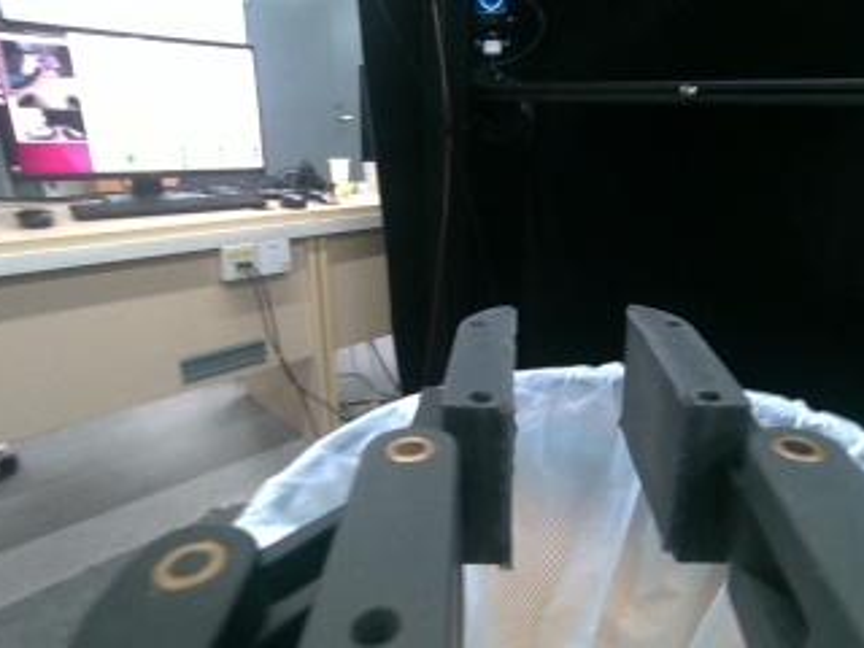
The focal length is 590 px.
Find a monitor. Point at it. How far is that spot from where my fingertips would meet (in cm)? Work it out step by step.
Where the fingertips would meet: at (561, 362), depth ≈ 11.4 cm
Monitor: at (130, 106), depth ≈ 150.4 cm
Forward = object depth − fingertip depth = 150.4 − 11.4 = 139.0 cm
Right of the fingertips ≈ -99.5 cm
Down from the fingertips ≈ -57.1 cm
Total distance = √(forward² + right² + down²) = √(139.0² + (-99.5)² + (-57.1)²) = 180.2 cm
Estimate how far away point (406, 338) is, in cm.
157.7
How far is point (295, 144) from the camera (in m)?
4.569
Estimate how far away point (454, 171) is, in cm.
141.5
